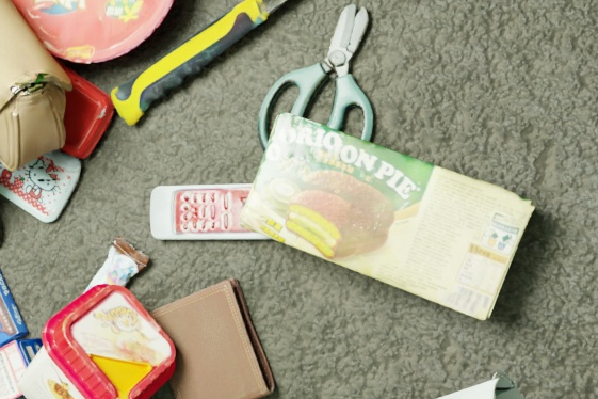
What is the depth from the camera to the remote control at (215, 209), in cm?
97.6
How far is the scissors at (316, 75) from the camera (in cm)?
94.8
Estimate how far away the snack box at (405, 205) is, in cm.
88.8
